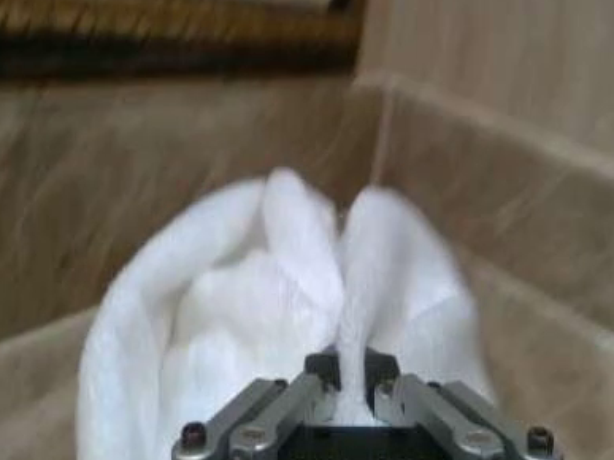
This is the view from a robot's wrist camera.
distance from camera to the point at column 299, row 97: 47.7 centimeters
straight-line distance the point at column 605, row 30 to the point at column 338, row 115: 25.8 centimeters
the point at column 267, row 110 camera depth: 45.1 centimeters
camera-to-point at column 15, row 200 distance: 31.4 centimeters
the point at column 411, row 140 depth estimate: 57.9 centimeters
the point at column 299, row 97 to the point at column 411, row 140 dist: 16.2 centimeters
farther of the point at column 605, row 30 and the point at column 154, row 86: the point at column 605, row 30
